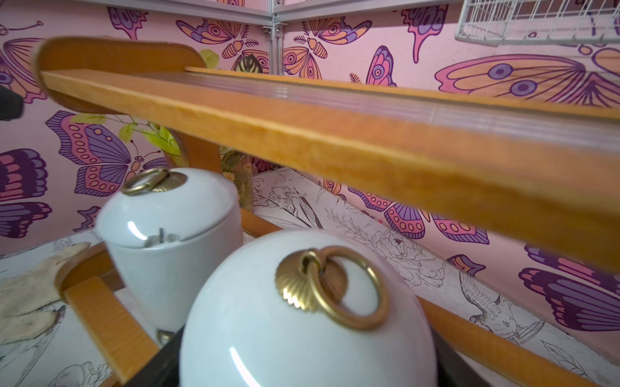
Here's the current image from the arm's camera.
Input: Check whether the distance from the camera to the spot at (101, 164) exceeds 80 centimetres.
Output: no
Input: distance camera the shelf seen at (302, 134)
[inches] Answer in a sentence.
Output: Looking through the camera, the shelf seen at (302, 134) is about 1.7 inches away.
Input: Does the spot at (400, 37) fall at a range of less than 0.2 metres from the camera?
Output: no
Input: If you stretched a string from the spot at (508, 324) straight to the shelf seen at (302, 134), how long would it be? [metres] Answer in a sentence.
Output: The straight-line distance between the spot at (508, 324) and the shelf seen at (302, 134) is 0.444 metres.
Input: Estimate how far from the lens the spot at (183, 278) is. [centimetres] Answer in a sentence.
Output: From the viewpoint of this photo, the spot at (183, 278) is 11.8 centimetres away.
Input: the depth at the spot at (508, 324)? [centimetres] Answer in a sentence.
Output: In this image, the depth of the spot at (508, 324) is roughly 31.4 centimetres.
